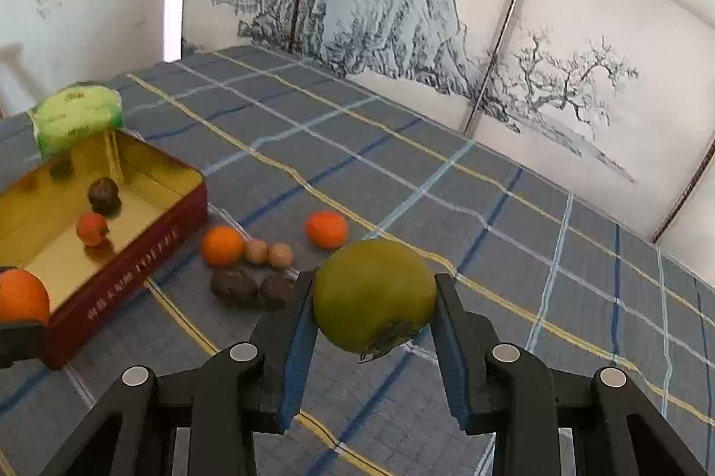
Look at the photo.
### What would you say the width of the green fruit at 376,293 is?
Around 3.7 cm across.

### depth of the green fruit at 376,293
9.8 cm from the camera.

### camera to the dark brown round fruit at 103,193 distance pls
It's about 31.4 cm away.

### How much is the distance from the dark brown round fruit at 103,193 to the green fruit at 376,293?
My estimate is 35.8 cm.

